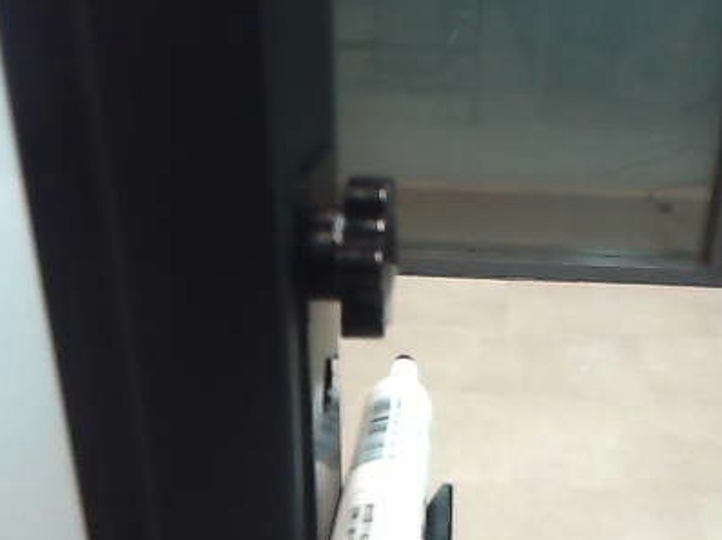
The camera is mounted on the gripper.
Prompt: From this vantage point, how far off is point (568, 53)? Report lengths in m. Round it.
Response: 2.00 m

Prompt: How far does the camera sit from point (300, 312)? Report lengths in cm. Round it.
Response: 10 cm

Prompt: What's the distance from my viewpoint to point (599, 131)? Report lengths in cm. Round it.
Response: 206 cm

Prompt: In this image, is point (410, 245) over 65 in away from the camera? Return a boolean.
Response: True

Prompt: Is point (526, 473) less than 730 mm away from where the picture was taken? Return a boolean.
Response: False

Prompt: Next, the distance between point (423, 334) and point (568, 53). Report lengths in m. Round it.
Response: 0.76 m

